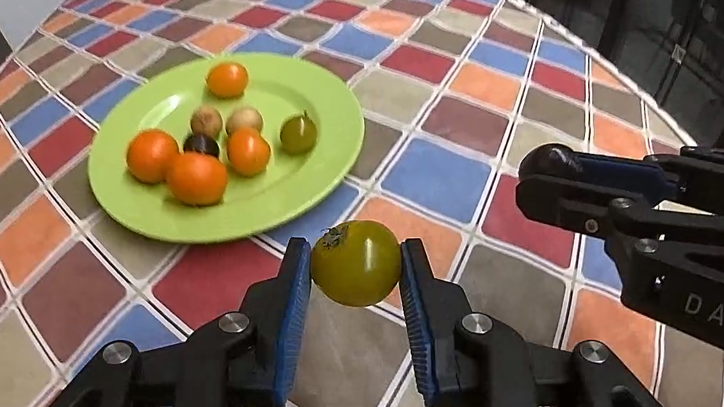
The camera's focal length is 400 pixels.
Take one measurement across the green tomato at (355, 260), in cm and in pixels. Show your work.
Real size ≈ 2.6 cm
Opposite edges: (355, 220), (355, 307)
Size in pixels = 307 - 220 = 87 px
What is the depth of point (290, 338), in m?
0.079
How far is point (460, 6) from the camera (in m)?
0.557
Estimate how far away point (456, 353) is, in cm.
7.0
